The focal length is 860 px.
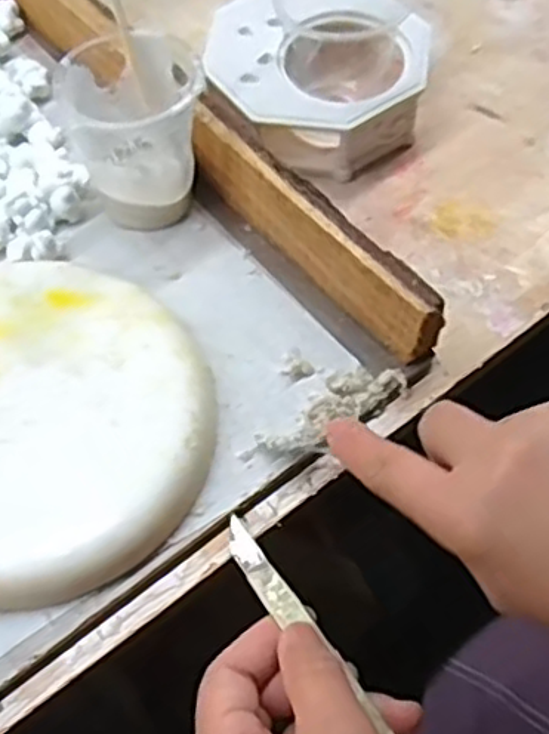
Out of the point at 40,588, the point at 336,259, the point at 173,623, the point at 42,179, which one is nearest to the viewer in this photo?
the point at 40,588

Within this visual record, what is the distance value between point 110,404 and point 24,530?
0.064m

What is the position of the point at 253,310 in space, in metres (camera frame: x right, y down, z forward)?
(-0.010, -0.027, 0.414)

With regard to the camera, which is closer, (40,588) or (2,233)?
(40,588)

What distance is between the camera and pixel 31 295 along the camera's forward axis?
1.284ft

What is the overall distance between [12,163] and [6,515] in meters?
0.204

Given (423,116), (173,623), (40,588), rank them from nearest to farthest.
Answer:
1. (40,588)
2. (423,116)
3. (173,623)

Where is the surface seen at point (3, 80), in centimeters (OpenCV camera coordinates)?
(-15.2, -16.0, 48.1)

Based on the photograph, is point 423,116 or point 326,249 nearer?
point 326,249

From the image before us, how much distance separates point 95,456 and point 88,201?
157mm

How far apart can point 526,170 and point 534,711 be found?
0.291 m

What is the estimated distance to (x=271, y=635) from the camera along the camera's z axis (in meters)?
0.325

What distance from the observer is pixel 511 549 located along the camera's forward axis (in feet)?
0.930

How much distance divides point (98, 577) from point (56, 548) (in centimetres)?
2.0

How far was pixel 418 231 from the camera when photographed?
1.480 feet

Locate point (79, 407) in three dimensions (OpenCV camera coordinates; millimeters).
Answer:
(-84, 18, 363)

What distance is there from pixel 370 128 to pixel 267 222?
8.1 cm

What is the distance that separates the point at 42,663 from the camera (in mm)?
324

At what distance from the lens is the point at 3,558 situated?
32.8 cm

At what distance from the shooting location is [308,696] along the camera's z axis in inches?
11.20

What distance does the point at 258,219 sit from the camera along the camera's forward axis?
0.432 m

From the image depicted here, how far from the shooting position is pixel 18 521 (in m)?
0.336

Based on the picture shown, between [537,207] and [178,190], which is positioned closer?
[178,190]
